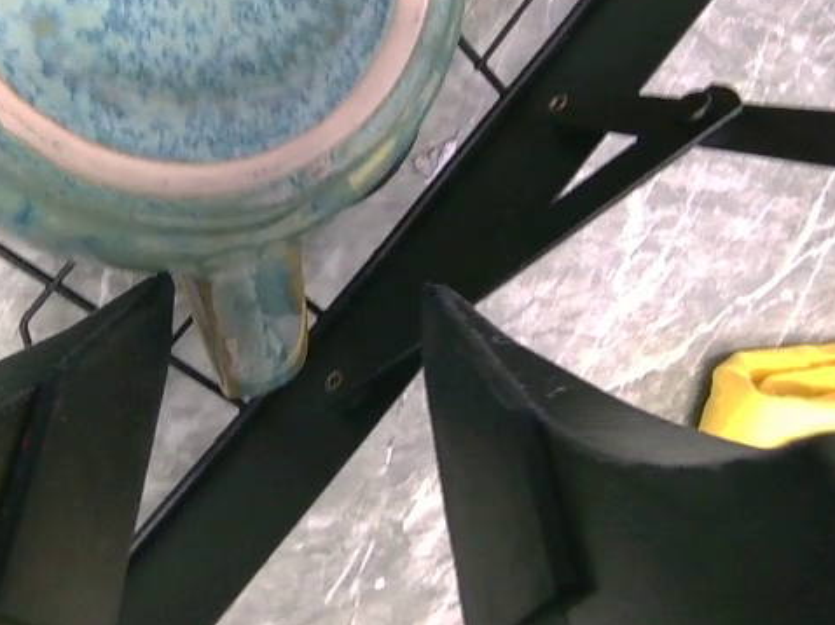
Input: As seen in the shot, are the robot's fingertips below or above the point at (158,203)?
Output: below
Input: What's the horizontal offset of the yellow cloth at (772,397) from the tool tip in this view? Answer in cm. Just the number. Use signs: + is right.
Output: +19.0
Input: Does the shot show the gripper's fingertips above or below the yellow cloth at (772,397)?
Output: above
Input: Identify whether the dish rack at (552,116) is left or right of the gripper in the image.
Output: right
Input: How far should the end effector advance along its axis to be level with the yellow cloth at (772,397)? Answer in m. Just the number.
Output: 0.040
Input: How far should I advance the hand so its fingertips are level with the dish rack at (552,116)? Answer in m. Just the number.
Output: 0.059
